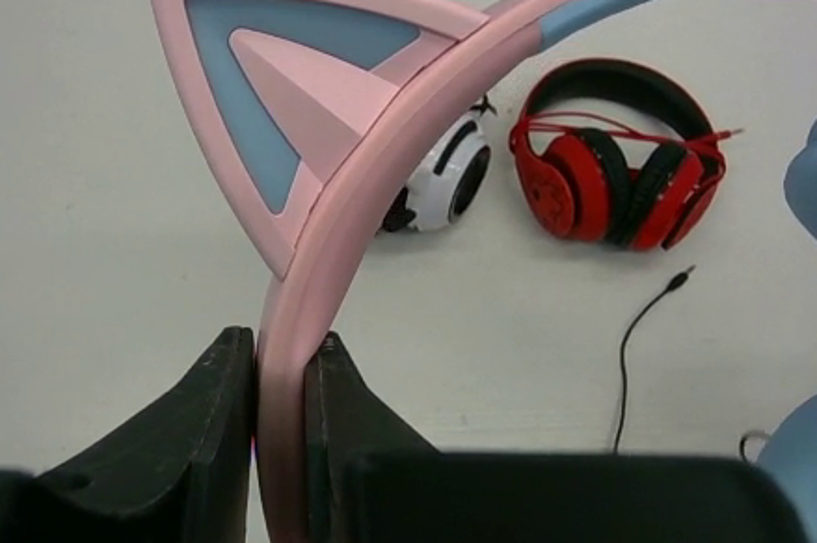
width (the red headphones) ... 15.9 centimetres
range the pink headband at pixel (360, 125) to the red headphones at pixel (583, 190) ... 45.1 centimetres
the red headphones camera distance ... 53.2 centimetres
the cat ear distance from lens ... 12.5 centimetres
